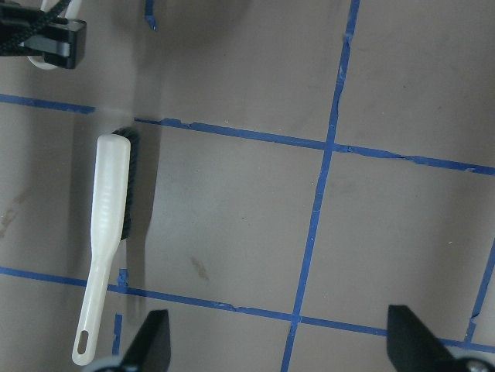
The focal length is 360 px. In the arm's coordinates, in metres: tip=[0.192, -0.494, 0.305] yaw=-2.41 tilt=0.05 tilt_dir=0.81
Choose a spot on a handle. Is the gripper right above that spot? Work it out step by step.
Handle: at (88, 327)
Where the gripper would land: (270, 202)
Offset right in the picture ≈ -0.215 m
Offset up in the picture ≈ -0.132 m
Picture right, in the arm's axes = (cos(yaw), sin(yaw)) = (cos(-2.41), sin(-2.41)) = (-0.744, -0.668)
Picture up, in the arm's axes = (-sin(yaw), cos(yaw)) = (0.668, -0.744)
Move = offset right · picture right + offset up · picture up = -0.215 · (-0.744, -0.668) + (-0.132) · (0.668, -0.744) = (0.072, 0.242) m
Goal = tip + move = (0.192, -0.494) + (0.072, 0.242) = (0.264, -0.252) m
Distance to move = √(0.072² + 0.242²) = 0.252 m
Lined up (within 0.02 m)? 0.252 ≥ 0.02, so no
